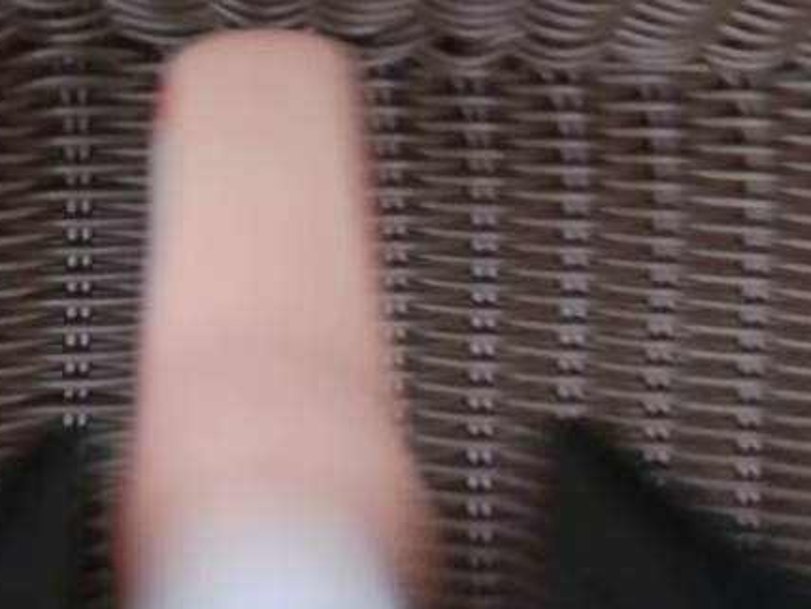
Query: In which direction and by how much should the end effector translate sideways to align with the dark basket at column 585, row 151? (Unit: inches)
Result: About 2.5 in right, I think.
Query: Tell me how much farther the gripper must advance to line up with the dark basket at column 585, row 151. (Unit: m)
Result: Around 0.127 m to go.
